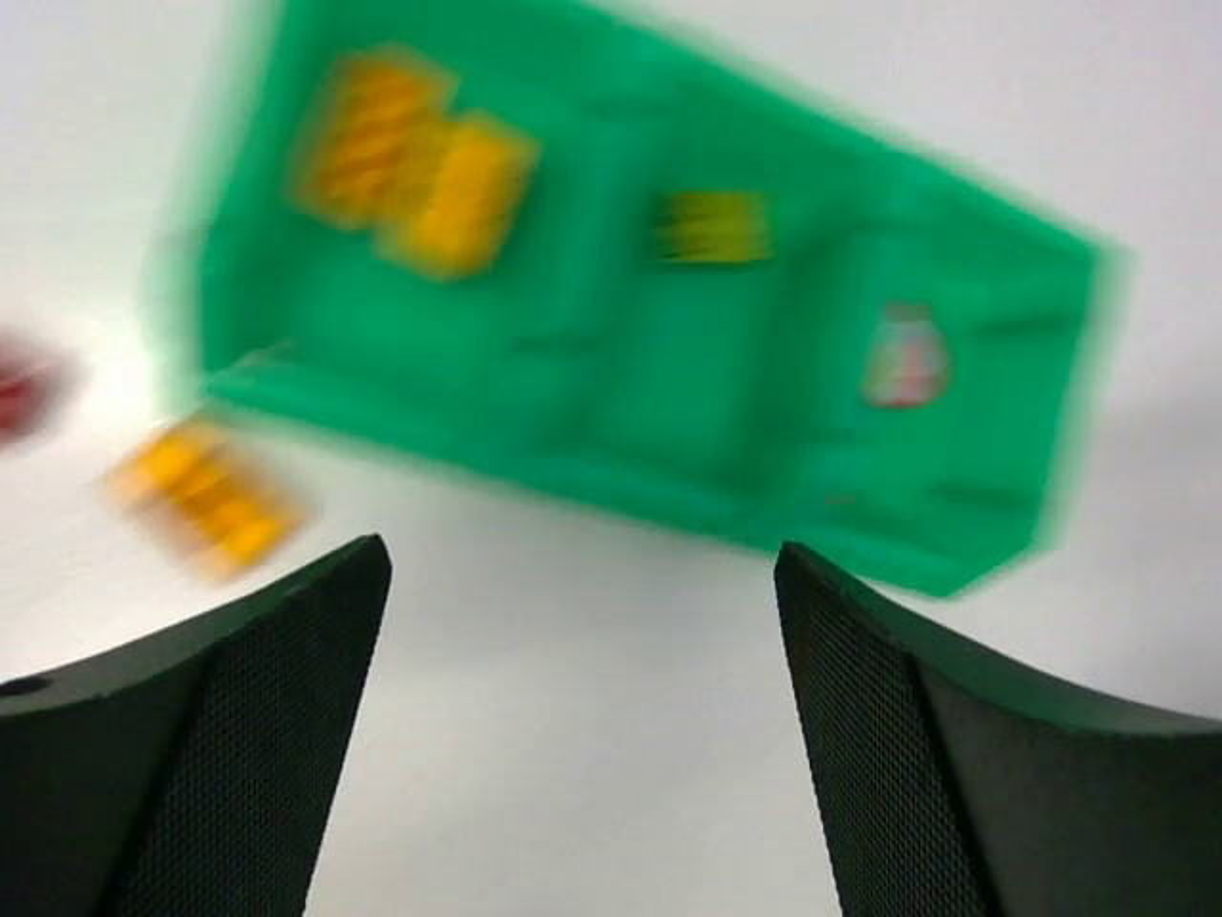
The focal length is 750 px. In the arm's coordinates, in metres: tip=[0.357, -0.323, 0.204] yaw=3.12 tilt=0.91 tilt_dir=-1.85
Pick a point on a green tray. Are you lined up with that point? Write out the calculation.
Green tray: pixel (684, 396)
Going straight down, the gripper lands at: (466, 496)
Error right in the image: about 0.100 m
Error up in the image: about 0.047 m
Image right, in the arm's axes = (cos(yaw), sin(yaw)) = (cos(3.12), sin(3.12)) = (-1.000, 0.022)
Image up, in the arm's axes = (-sin(yaw), cos(yaw)) = (-0.022, -1.000)
Move = error right * image right + error up * image up = 0.100 * (-1.000, 0.022) + 0.047 * (-0.022, -1.000) = (-0.101, -0.045) m
Target = tip + move = (0.357, -0.323) + (-0.101, -0.045) = (0.256, -0.368) m
Length of the move = sqrt((-0.101)^2 + (-0.045)^2) = 0.111 m
Lined up (within 0.02 m)? 0.111 >= 0.02, so no
